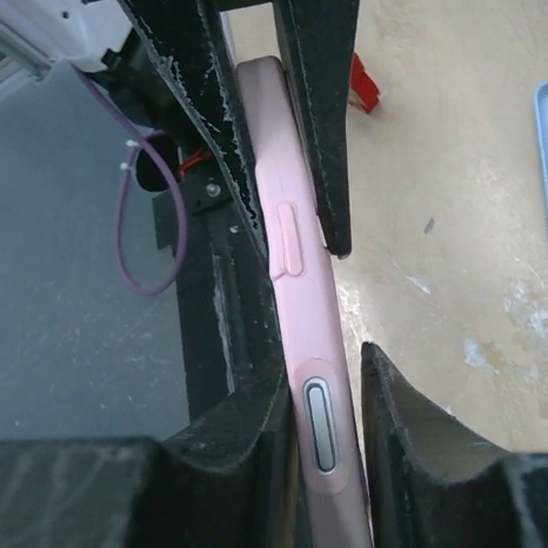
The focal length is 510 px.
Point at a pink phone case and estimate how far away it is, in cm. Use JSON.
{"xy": [302, 279], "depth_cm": 11.1}
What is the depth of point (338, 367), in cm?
10.6
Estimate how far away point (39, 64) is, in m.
0.716
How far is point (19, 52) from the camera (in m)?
0.700
